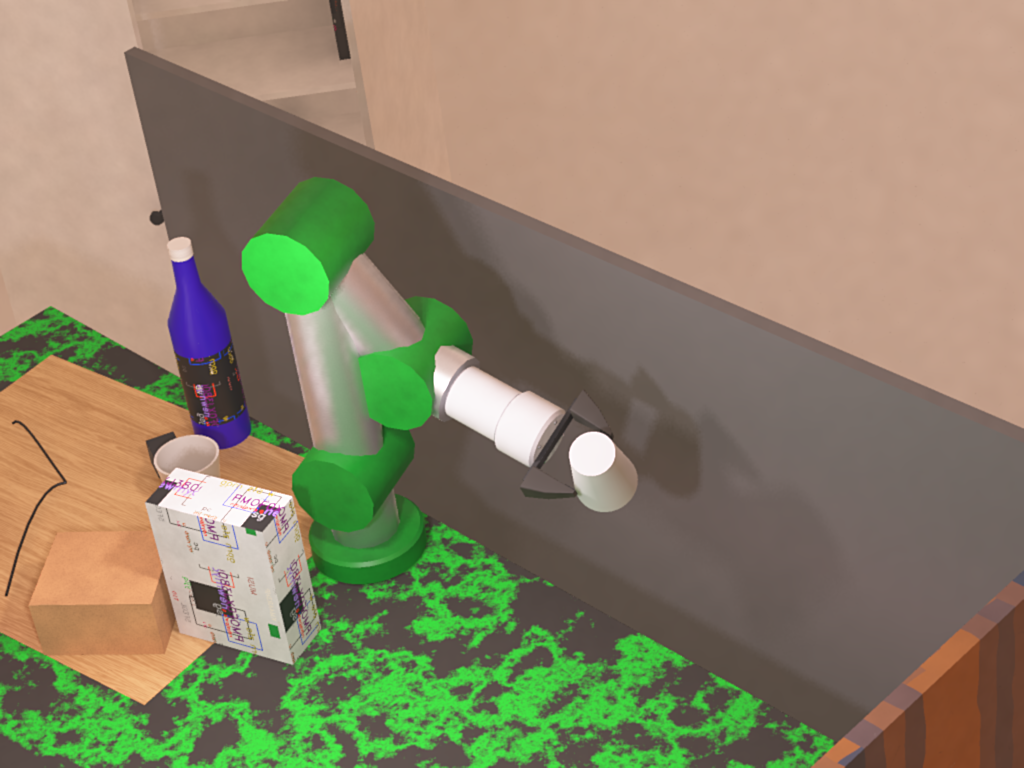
Estimate how far the surface at (x=200, y=438) lies from the box at (x=103, y=595) in the physical scene.
(A) 14 cm
(B) 10 cm
(C) 30 cm
(D) 20 cm
Answer: (C)
Work out how far the bottle at (x=205, y=354) is from the camera's viewpoint.
(A) 877 cm
(B) 304 cm
(C) 517 cm
Answer: (B)
Can you tell if the box at (x=103, y=595) is more than 610 cm away from the camera?
(A) No
(B) Yes
Answer: (A)
Which is closer: the surface at (x=214, y=138), the surface at (x=315, y=547)?
(A) the surface at (x=214, y=138)
(B) the surface at (x=315, y=547)
Answer: (B)
What's nearer the camera in this picture, the surface at (x=178, y=545) or the surface at (x=939, y=203)?
(A) the surface at (x=178, y=545)
(B) the surface at (x=939, y=203)
Answer: (A)
Give me the range from the camera to the surface at (x=836, y=482).
(A) 454 cm
(B) 274 cm
(C) 753 cm
(D) 165 cm
Answer: (B)
Report the depth value at the surface at (x=350, y=567).
(A) 287 cm
(B) 182 cm
Answer: (A)
Give me the range from the camera to the surface at (x=200, y=438).
(A) 144 cm
(B) 302 cm
Answer: (B)
